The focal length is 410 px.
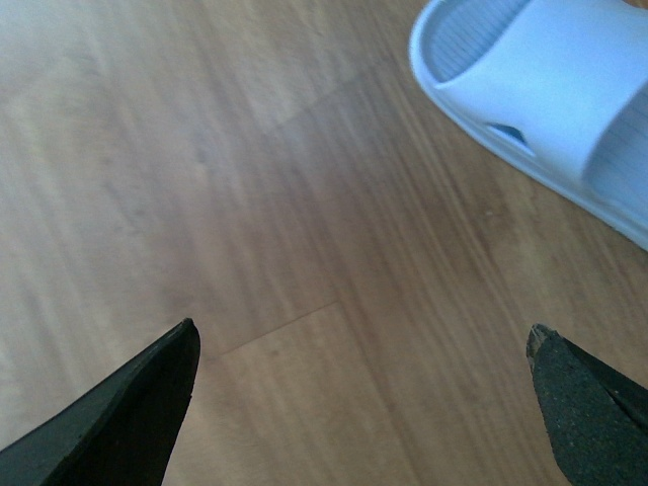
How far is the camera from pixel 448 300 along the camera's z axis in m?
0.270

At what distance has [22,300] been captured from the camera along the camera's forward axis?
38.7 cm

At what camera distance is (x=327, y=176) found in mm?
290

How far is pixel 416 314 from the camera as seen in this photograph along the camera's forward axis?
0.910 ft

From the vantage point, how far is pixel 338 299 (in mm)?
293

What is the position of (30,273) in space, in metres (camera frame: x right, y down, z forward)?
(-0.279, 0.025, 0.382)

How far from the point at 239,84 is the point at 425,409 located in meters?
0.274

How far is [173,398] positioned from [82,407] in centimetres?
2.2

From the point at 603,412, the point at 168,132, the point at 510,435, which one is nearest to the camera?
the point at 603,412

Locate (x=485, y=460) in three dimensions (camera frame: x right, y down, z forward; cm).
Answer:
(10.9, 14.3, 27.0)

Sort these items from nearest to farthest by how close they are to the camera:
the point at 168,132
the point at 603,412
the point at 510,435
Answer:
1. the point at 603,412
2. the point at 510,435
3. the point at 168,132

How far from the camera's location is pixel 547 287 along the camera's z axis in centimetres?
25.2

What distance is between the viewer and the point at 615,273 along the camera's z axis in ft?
0.789

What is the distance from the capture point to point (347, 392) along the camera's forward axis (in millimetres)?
296

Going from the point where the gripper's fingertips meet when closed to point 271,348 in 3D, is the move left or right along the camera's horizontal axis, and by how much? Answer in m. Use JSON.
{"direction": "left", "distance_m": 0.049}

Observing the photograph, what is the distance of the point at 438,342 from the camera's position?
0.274 meters

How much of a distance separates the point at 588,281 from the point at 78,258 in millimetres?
402

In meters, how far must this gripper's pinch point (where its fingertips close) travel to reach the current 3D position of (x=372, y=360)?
0.198

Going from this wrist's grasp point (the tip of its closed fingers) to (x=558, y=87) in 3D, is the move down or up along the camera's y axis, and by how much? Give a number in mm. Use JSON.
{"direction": "up", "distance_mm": 101}

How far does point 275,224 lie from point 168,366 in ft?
0.740

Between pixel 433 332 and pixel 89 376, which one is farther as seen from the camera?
pixel 89 376

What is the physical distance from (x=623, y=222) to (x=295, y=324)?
8.56 inches

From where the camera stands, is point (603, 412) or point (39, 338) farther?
point (39, 338)

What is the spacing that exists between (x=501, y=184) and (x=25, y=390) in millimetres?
466

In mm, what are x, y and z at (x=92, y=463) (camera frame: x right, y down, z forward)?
(-36, 33, 62)

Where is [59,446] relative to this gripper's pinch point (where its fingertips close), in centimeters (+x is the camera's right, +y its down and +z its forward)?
(-4.9, 0.8, -4.2)
